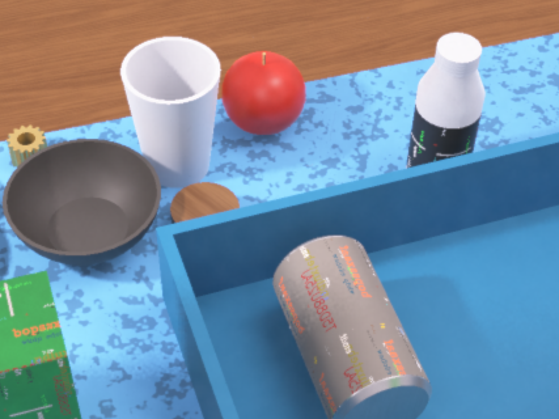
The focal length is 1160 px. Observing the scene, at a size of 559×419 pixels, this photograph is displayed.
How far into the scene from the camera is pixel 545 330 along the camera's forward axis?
785 mm

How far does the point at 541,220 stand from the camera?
2.790 ft

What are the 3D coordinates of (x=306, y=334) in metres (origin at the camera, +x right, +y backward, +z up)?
(0.017, -0.721, -0.078)

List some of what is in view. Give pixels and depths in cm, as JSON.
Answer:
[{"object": "gear", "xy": [25, 143], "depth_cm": 88.1}]

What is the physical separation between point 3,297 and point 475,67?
0.349 metres

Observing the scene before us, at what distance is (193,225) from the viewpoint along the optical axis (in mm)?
746

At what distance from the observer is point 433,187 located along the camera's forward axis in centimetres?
79.5

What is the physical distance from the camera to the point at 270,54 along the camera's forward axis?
88.2 centimetres

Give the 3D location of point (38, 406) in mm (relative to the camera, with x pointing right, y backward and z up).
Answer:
(-134, -643, -109)

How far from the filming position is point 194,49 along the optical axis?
2.733 feet

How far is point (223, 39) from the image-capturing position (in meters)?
2.179

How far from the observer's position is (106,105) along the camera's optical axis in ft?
6.750
